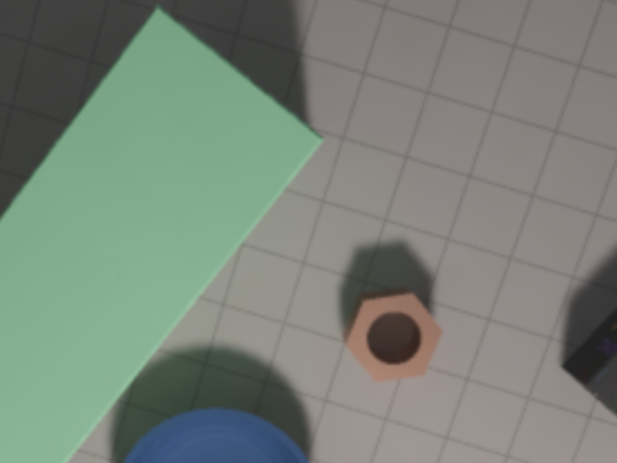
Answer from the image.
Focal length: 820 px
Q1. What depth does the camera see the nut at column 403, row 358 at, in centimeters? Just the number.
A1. 32.2

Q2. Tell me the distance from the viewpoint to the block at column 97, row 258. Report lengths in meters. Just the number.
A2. 0.251

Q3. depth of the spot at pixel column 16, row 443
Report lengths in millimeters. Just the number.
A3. 255

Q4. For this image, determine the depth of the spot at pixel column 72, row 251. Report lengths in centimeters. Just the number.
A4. 25.0

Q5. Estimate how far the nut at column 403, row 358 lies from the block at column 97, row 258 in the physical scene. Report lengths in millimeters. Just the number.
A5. 131

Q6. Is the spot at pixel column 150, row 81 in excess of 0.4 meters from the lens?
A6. no

